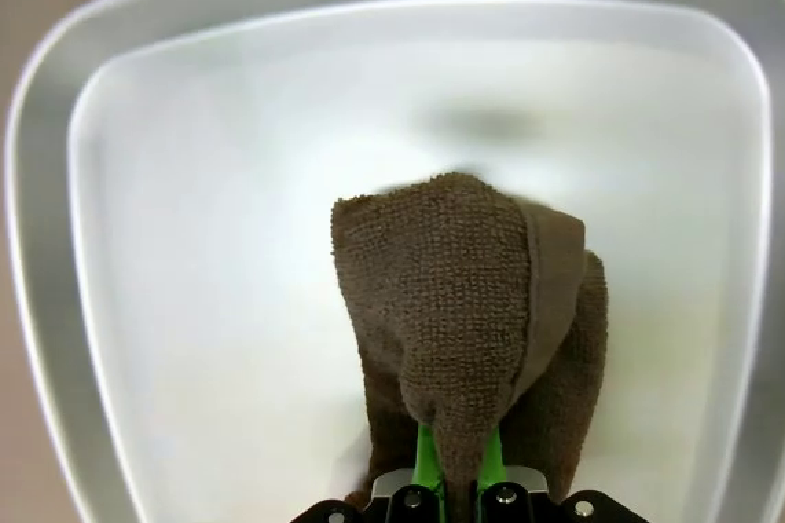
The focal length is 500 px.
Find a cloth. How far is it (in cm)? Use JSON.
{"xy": [468, 325], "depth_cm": 11.7}
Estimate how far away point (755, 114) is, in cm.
14.1
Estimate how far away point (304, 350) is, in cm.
17.2
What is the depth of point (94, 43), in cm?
13.7
